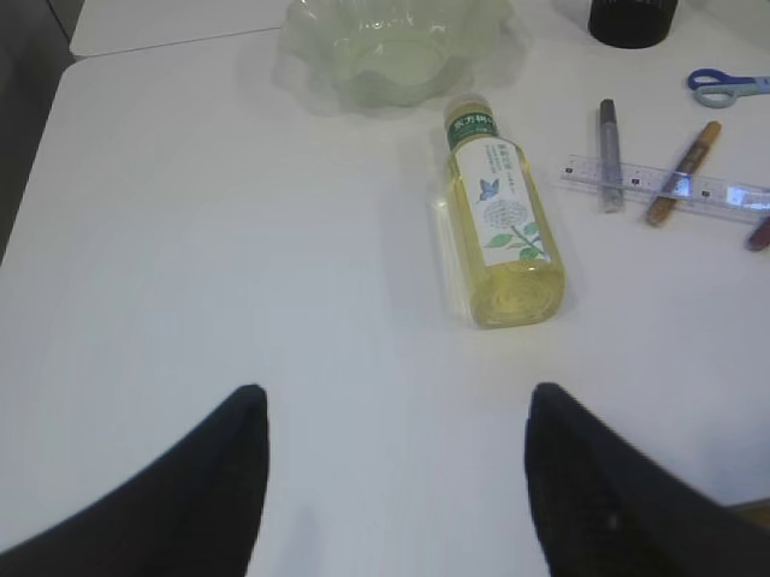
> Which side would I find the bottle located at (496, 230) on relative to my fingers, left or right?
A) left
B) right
B)
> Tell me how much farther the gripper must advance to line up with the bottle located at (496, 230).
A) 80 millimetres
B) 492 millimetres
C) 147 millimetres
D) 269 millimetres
D)
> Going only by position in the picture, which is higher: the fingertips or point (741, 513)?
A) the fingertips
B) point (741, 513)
A)
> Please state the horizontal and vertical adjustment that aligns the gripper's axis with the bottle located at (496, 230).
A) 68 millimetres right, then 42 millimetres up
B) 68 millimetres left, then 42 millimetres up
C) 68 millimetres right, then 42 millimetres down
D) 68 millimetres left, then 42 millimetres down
C)
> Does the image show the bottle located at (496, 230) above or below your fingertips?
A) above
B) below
A)
